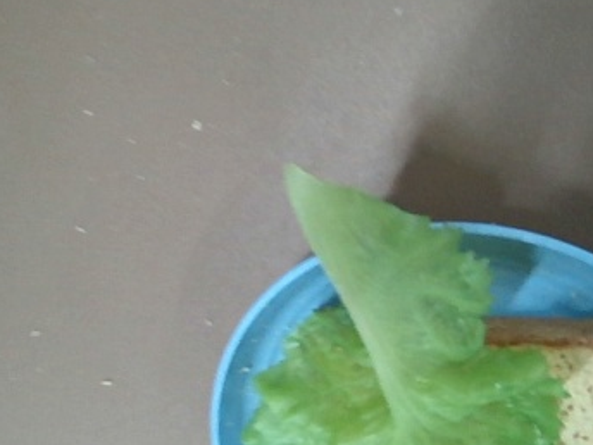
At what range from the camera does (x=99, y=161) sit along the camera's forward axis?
0.28 metres

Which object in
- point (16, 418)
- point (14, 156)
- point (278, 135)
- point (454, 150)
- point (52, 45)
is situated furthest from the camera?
point (16, 418)

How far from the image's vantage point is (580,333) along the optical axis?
20.8 cm

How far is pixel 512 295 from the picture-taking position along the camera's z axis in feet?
0.74

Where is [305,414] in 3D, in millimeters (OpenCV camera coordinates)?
(3, 63, 215)

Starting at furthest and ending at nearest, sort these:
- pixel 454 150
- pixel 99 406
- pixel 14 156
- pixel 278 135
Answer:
pixel 99 406 > pixel 14 156 > pixel 278 135 > pixel 454 150

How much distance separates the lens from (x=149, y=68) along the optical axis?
26.0cm

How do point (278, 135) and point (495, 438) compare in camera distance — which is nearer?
point (495, 438)

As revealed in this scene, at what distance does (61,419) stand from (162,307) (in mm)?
94

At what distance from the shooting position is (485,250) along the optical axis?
0.22m

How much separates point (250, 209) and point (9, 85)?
0.12 m

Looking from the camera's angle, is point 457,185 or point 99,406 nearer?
point 457,185

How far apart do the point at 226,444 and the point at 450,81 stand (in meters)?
0.16

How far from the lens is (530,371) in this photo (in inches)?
7.74

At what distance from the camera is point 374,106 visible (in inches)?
9.20

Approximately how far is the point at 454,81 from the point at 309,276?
3.22 inches

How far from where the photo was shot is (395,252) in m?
0.18

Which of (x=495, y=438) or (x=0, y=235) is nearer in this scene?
(x=495, y=438)

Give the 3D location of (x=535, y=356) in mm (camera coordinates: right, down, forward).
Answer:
(73, 41, 199)

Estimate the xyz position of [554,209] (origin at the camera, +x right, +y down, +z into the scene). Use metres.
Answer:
(0.087, -0.004, 0.221)

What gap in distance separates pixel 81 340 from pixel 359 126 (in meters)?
0.17

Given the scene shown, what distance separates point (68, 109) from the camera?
27.8cm

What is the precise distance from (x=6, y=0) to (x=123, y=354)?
0.15m
